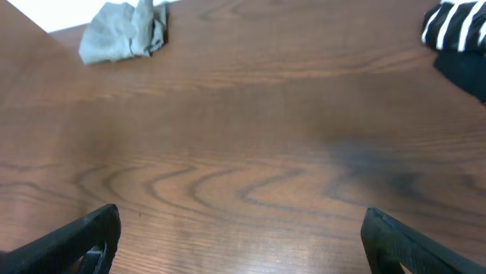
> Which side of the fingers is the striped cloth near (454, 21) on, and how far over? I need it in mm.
Right: 299 mm
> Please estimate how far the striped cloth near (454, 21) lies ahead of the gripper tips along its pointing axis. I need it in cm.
31 cm
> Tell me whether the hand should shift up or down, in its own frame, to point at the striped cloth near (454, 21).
Up
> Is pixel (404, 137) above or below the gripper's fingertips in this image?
Above
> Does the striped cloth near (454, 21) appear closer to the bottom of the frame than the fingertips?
No
